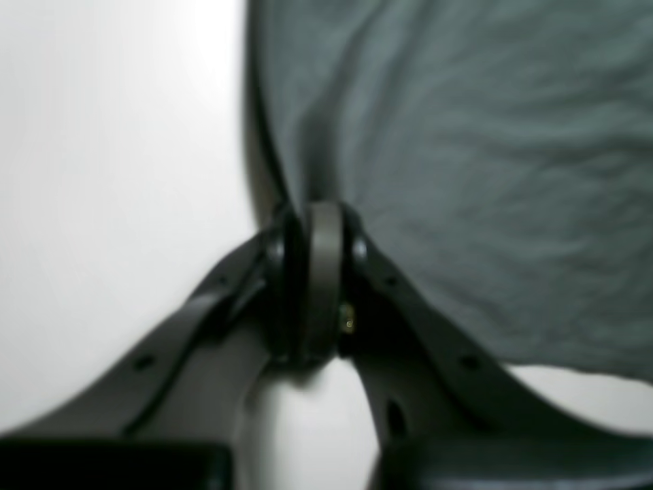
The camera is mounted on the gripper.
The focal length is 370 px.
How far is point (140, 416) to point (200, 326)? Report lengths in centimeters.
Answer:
2 centimeters
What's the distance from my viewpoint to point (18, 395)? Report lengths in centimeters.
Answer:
12 centimeters
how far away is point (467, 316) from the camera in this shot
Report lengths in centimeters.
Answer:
18 centimeters
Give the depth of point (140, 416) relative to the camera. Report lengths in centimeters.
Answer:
5 centimeters
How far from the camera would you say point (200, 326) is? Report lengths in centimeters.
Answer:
7 centimeters
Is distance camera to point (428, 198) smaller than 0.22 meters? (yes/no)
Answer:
yes
